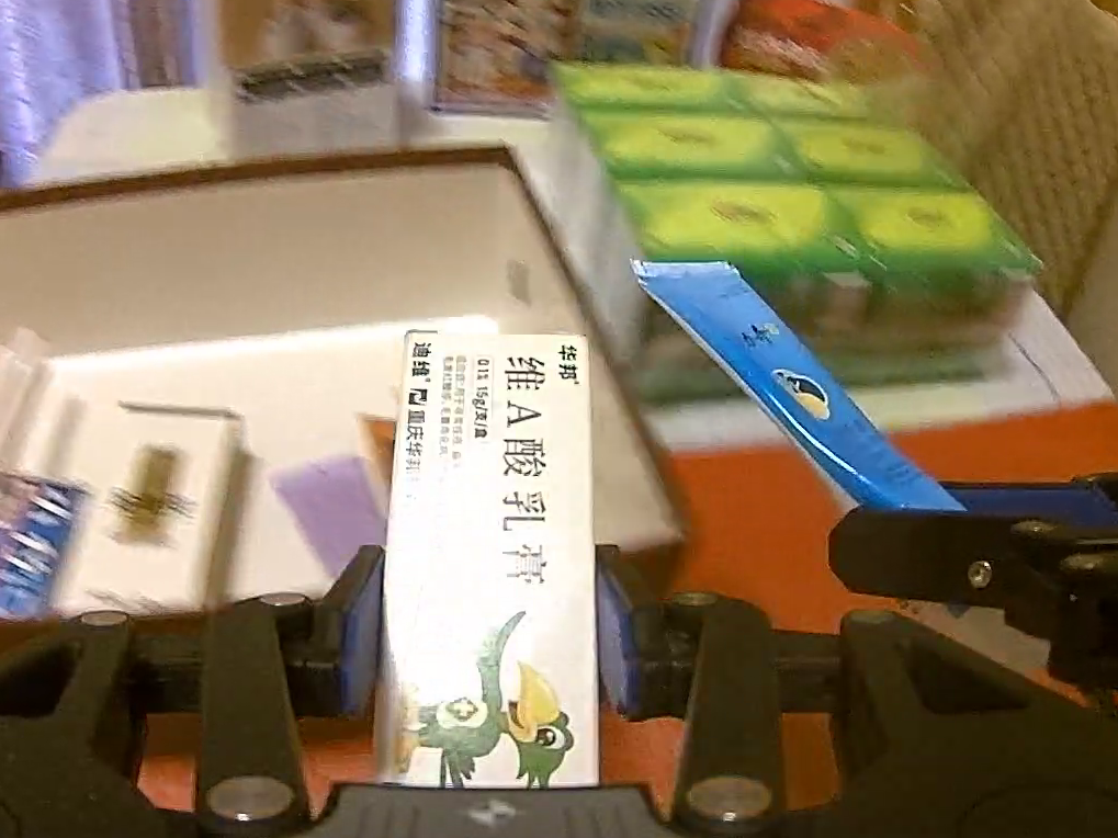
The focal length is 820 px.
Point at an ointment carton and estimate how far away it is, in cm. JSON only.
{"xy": [492, 546], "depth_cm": 14.3}
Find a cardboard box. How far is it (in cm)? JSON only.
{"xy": [443, 235], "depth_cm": 43.9}
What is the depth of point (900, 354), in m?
0.448
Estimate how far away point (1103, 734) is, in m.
0.057
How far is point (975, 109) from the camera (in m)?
0.741
